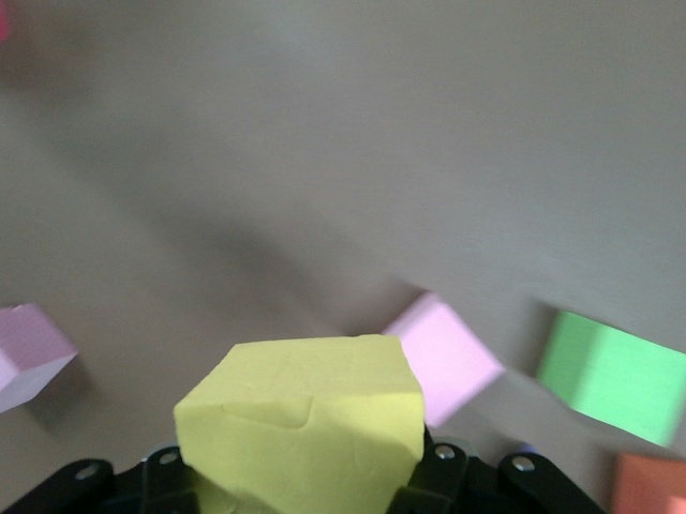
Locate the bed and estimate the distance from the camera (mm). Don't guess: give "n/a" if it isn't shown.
n/a
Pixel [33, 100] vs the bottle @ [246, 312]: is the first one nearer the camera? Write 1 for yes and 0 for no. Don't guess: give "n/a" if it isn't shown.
n/a
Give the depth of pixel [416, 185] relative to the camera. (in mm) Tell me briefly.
Looks like 324 mm.
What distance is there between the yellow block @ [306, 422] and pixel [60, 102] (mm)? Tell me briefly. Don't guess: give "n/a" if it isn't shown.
Around 380 mm.
